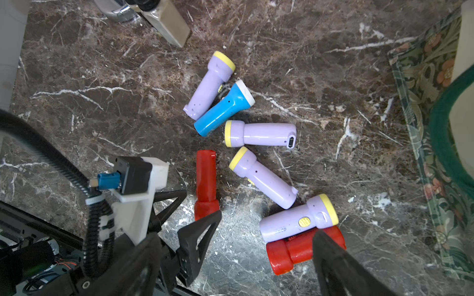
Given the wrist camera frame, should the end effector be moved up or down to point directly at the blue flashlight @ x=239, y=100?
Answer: The answer is up.
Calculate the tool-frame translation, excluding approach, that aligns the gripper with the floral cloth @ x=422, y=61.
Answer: It's 0.269 m right and 0.085 m up.
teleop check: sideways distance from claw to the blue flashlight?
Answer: Estimate: 0.004 m right.
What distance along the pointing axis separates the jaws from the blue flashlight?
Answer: It's 0.222 m.
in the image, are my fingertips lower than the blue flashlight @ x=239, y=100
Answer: Yes.
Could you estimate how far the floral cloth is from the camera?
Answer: Looks like 0.241 m.
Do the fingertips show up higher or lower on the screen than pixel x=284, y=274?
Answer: In the picture, the fingertips appear higher than pixel x=284, y=274.
